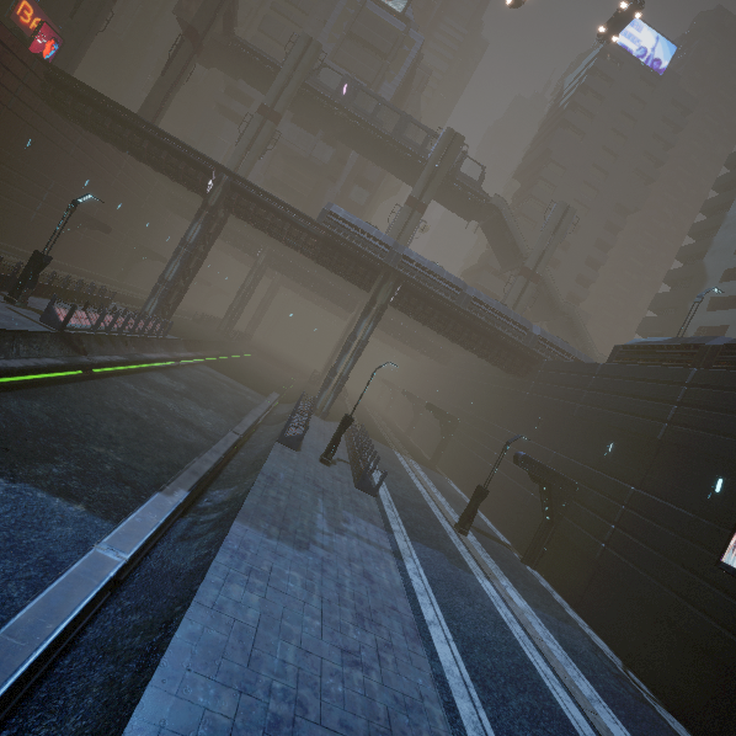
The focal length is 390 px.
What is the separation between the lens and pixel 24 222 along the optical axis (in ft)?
99.3

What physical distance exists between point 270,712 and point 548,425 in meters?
23.7

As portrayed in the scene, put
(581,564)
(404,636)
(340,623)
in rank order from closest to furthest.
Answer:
(340,623) → (404,636) → (581,564)

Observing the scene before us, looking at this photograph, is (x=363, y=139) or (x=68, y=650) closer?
(x=68, y=650)

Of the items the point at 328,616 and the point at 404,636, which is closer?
the point at 328,616

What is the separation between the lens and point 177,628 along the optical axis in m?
6.16

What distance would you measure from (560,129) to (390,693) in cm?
6845

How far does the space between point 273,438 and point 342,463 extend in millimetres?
3735

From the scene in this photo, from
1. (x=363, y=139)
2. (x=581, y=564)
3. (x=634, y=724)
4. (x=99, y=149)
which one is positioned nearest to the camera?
(x=634, y=724)

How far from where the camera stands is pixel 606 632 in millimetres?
15583

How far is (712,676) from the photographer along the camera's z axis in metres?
12.0

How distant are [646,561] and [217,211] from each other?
30.8 m

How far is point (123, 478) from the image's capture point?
36.4 feet

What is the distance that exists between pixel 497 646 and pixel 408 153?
42.6 m

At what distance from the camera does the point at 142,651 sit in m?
6.04

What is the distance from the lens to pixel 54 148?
96.1ft

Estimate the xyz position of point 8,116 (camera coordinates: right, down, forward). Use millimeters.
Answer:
(-22964, -16093, 25033)

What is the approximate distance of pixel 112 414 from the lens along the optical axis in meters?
14.5

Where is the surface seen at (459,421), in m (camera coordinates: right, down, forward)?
(8.84, 5.10, 37.88)

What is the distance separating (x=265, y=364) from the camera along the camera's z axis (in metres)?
52.1

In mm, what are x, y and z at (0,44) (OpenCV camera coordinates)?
(-21062, -18556, 22396)

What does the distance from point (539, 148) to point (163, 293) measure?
59.2 m

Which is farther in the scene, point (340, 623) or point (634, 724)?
point (634, 724)
